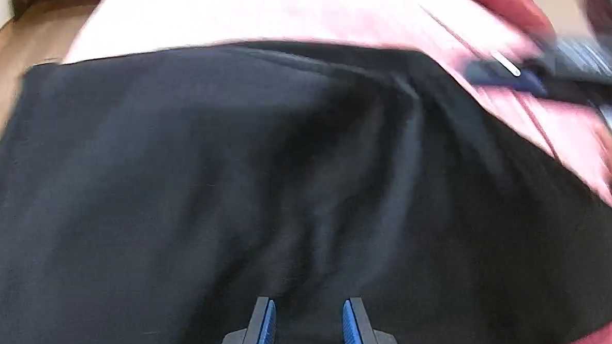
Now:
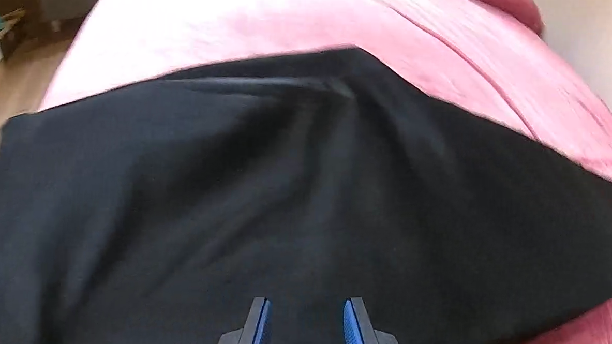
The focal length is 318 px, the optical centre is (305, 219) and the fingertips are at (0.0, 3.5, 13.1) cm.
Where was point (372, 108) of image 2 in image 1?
[435, 110]
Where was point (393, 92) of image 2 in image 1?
[454, 98]
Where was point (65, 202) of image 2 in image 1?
[94, 166]
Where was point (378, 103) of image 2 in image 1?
[440, 106]
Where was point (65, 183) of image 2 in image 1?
[95, 145]
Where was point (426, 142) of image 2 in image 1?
[478, 151]
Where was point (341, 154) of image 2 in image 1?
[406, 150]
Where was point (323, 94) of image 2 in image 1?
[388, 89]
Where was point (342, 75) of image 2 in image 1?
[405, 74]
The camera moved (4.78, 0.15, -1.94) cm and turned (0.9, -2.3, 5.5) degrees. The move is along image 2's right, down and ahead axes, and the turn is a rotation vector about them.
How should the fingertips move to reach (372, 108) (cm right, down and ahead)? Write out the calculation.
Same point in image 1: (435, 110)
Lens distortion: too large to triangulate
Depth by eye ≈ 26.3 cm
Right of the camera ≈ 5.9 cm
Down from the camera ≈ -9.8 cm
From the fingertips = (right, down, depth) - fingertips = (5.9, -9.8, 26.3) - (0.0, 3.5, 13.1) = (5.9, -13.3, 13.2) cm
Between the fingers? no
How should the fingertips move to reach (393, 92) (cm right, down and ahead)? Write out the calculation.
Same point in image 1: (454, 98)
Lens distortion: too large to triangulate
Depth by eye ≈ 28.0 cm
Right of the camera ≈ 8.5 cm
Down from the camera ≈ -12.3 cm
From the fingertips = (right, down, depth) - fingertips = (8.5, -12.3, 28.0) - (0.0, 3.5, 13.1) = (8.5, -15.8, 14.9) cm
Between the fingers? no
